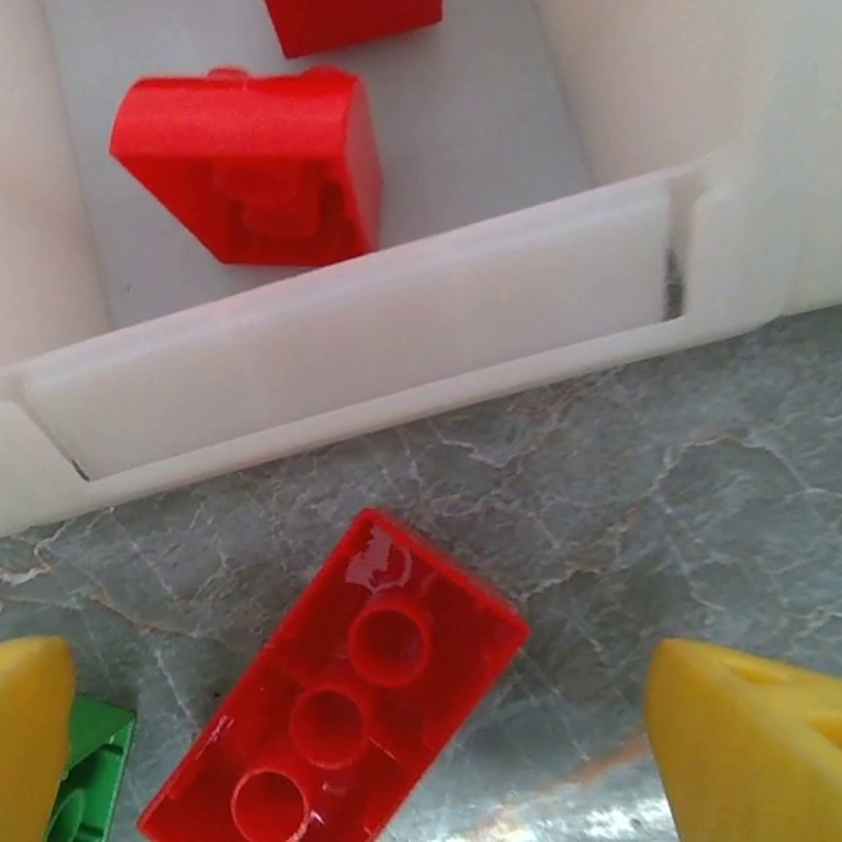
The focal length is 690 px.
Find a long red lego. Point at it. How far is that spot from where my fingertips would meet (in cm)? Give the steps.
Where the fingertips would meet: at (362, 673), depth ≈ 9.3 cm
Long red lego: at (393, 641), depth ≈ 11.0 cm
Forward = object depth - fingertip depth = 11.0 - 9.3 = 1.7 cm
Right of the fingertips ≈ 0.5 cm
Down from the fingertips ≈ 0.1 cm
Straight-line distance = √(forward² + right² + down²) = √(1.7² + 0.5² + 0.1²) = 1.8 cm
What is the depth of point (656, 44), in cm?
9.3
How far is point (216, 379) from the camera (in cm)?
9.5
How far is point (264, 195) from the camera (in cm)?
10.3
